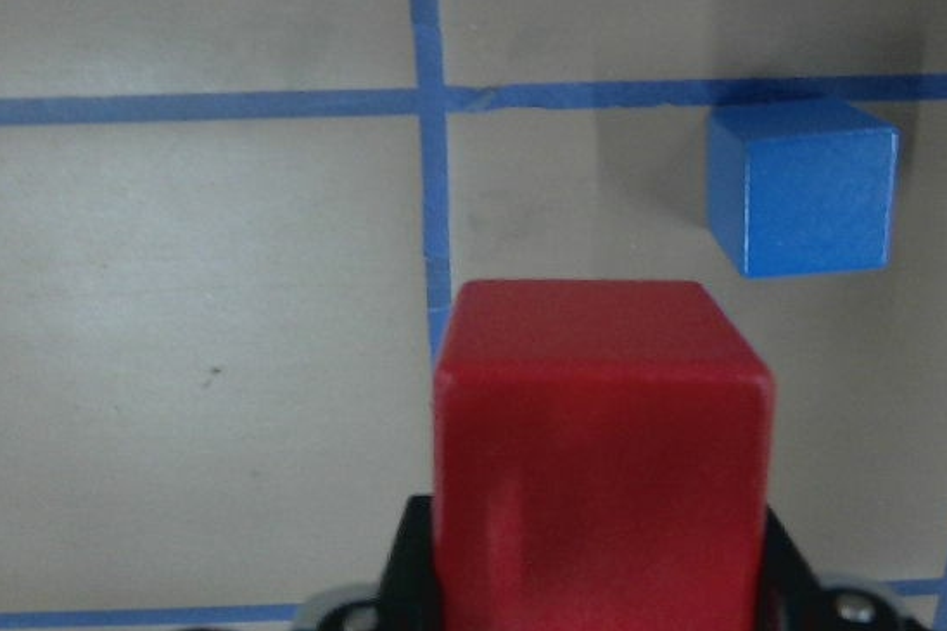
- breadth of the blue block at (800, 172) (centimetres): 6.3
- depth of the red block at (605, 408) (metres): 0.114
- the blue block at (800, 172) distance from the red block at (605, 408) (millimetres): 168
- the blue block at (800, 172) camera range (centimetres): 25.6
